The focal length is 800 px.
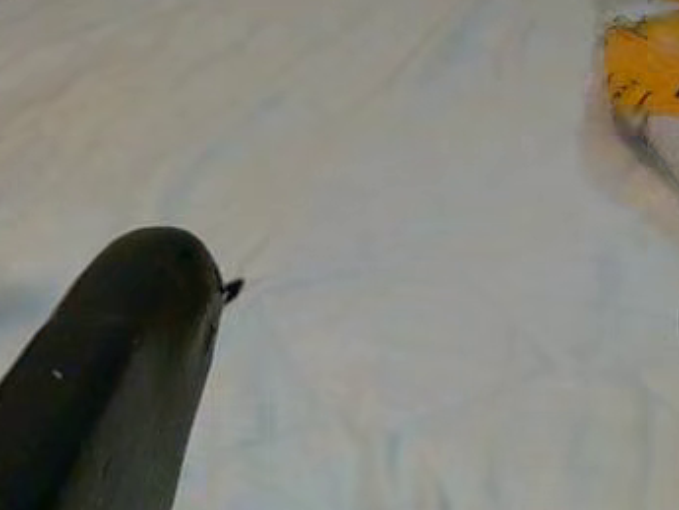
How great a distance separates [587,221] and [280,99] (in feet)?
0.975

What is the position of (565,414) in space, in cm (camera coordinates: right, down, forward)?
(9.4, 6.7, 32.9)

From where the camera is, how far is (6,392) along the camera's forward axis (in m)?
0.069

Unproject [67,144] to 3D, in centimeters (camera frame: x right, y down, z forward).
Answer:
(-20.3, -8.3, 61.2)

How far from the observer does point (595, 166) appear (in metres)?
0.520

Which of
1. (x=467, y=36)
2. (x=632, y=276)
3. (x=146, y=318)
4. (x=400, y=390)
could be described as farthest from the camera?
(x=467, y=36)

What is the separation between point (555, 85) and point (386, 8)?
0.906 feet

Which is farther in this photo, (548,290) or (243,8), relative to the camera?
(243,8)

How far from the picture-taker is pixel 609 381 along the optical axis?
34.3 cm

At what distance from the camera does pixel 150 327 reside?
7.9 cm

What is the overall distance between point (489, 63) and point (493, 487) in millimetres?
476

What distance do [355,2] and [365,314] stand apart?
1.878 feet

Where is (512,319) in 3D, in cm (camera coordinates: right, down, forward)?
(8.4, 3.2, 38.5)

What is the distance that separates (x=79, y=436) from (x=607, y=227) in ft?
1.408

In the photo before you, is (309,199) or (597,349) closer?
(597,349)

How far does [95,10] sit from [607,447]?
80.9 centimetres

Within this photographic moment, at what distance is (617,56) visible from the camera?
65.6 cm

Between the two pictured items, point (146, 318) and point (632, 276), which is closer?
point (146, 318)

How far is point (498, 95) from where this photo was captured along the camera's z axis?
634 mm

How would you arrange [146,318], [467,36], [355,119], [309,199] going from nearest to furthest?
[146,318]
[309,199]
[355,119]
[467,36]

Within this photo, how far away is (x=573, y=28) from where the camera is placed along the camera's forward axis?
75.6 centimetres

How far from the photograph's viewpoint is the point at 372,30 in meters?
0.793

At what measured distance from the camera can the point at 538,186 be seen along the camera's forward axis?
504 millimetres
